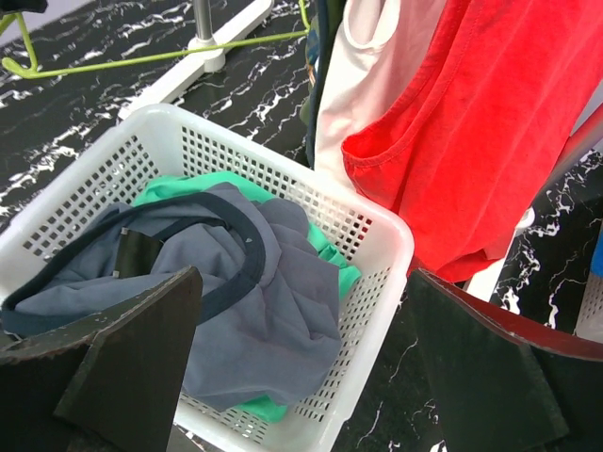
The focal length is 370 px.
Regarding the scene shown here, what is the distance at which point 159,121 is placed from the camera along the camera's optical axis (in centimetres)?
42.6

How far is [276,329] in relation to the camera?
0.281m

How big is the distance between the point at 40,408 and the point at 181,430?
36.6 centimetres

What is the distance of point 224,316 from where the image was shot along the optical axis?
25.9 centimetres

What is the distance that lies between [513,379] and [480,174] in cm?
28.1

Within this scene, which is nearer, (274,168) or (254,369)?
(254,369)

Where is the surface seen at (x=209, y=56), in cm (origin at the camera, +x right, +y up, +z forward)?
(-15.2, 27.7, 58.3)

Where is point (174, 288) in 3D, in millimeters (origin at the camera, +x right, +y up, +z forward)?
(-43, -19, 122)

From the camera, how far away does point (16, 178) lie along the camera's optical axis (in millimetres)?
479

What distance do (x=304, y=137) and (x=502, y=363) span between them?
0.515 m

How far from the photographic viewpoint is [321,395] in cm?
31.9

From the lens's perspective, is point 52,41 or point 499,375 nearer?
point 499,375

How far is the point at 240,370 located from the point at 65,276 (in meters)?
0.192

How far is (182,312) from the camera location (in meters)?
0.128

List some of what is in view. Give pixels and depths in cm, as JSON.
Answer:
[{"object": "basket", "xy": [376, 226], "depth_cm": 39.6}]

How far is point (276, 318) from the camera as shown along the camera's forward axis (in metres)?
0.284

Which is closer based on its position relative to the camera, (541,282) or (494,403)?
(494,403)

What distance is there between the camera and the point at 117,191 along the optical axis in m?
0.417
